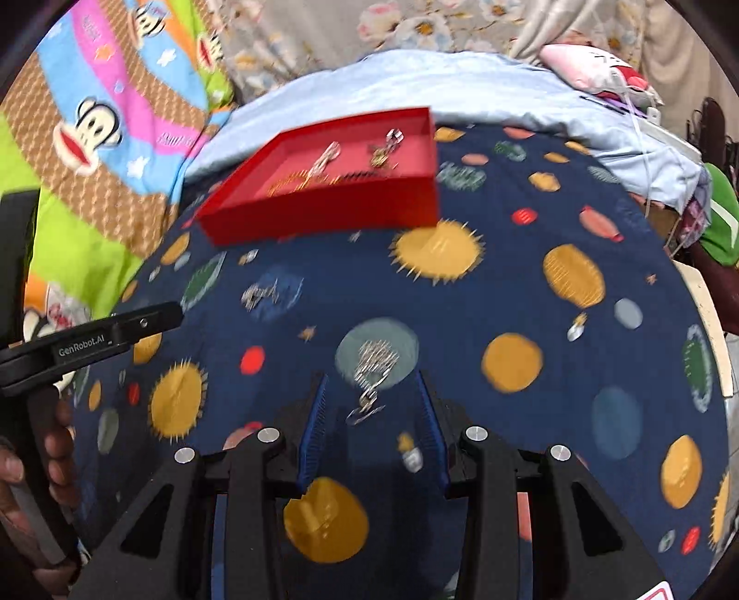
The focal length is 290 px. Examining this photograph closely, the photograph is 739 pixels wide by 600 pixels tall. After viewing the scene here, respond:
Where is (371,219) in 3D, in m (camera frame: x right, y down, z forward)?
(0.000, -0.076, 0.229)

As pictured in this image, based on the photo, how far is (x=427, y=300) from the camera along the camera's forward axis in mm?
186

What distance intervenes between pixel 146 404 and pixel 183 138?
670mm

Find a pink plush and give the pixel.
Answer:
(596, 69)

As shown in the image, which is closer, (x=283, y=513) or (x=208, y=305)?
(x=283, y=513)

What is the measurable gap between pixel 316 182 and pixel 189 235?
19.5cm

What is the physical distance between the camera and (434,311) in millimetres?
179

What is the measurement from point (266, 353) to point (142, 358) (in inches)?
6.10

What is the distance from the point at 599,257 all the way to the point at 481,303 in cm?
12.0

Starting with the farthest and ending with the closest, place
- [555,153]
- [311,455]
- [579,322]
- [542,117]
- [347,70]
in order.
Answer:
[347,70]
[542,117]
[555,153]
[579,322]
[311,455]

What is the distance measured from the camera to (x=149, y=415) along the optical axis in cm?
17.2

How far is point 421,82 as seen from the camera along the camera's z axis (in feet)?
1.729

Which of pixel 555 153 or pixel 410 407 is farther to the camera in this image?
pixel 555 153

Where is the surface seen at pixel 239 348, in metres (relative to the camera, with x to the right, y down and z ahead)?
(-0.097, 0.028, 0.195)

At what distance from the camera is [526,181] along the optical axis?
0.251 meters

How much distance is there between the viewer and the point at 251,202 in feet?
0.749

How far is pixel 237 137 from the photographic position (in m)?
0.484

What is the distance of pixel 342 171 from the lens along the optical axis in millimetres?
327
